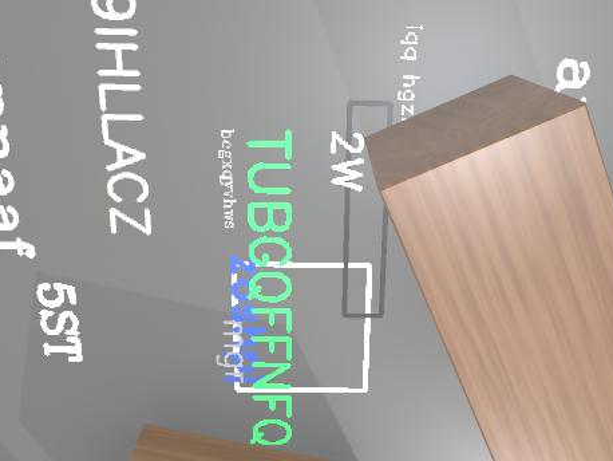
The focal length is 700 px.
**Question:** Measure the straight-line distance from the surface at <113, 424> to the surface at <107, 350>. I need it in metres.
**Answer:** approx. 0.031m

**Question:** Find the real distance, not the image one, between the surface at <391, 114> and the block located at <544, 319>. I need it in metres.
**Answer:** approx. 0.088m

**Question:** Which is farther from the spot the photo was taken from, the block located at <544, 319> or the surface at <113, 424>?
**Answer:** the surface at <113, 424>

**Question:** Range to the surface at <107, 350> in metres?
**Answer:** approx. 0.258m

**Question:** The surface at <40, 215> and the surface at <491, 56>: distance in metres?
**Answer:** approx. 0.158m

**Question:** From where this photo was taken, how far away is the surface at <39, 264> in metres?
**Answer:** approx. 0.248m

**Question:** How far away does the surface at <391, 114> sit from the point where this was shot in metres?
**Answer:** approx. 0.229m

